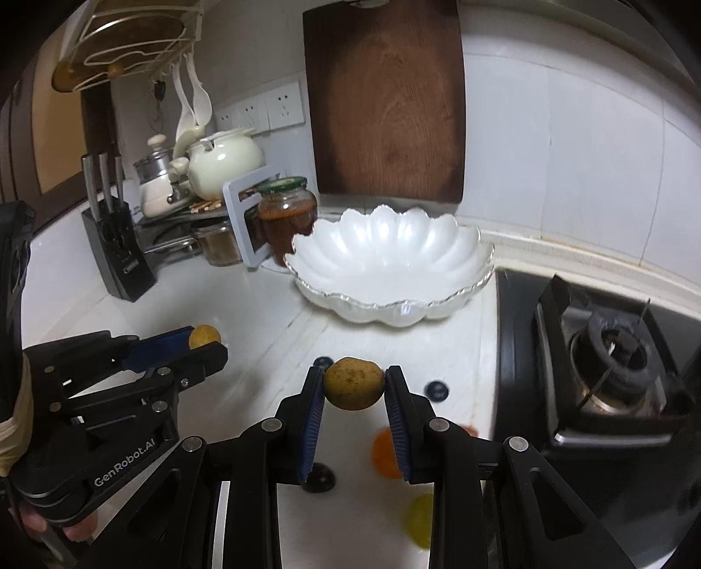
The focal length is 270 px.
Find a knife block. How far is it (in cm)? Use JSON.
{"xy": [125, 271], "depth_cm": 41.4}
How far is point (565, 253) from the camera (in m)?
0.369
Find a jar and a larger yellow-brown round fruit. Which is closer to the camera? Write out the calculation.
Jar: at (288, 206), depth: about 39.8 cm
Larger yellow-brown round fruit: at (354, 384), depth: about 10.7 cm
Depths: 10.7 < 39.8
Closer: larger yellow-brown round fruit
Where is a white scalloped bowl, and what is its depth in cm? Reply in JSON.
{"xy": [390, 267], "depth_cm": 42.1}
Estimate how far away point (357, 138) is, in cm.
39.7
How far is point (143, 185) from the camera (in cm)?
42.7
